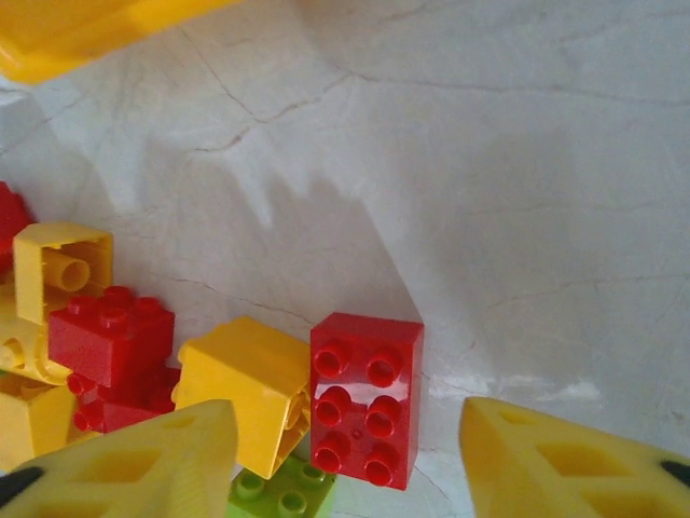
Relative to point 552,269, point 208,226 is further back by 0.04 m.
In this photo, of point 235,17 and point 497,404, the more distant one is point 235,17.
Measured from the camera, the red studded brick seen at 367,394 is 0.12 m away.
